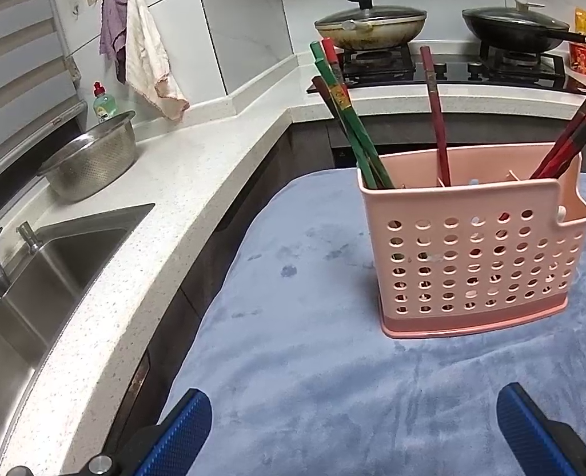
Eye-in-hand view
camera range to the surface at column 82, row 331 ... 34.1 centimeters
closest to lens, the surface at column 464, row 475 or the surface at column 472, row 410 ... The surface at column 464, row 475
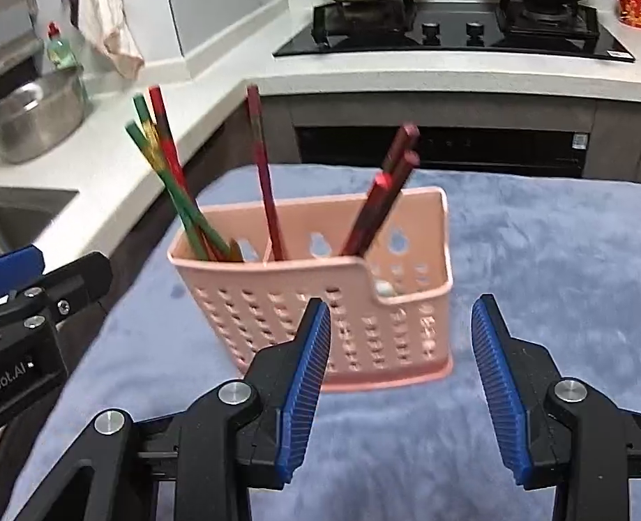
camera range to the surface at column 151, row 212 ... 60.5 centimeters
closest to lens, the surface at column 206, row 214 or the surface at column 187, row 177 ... The surface at column 206, row 214
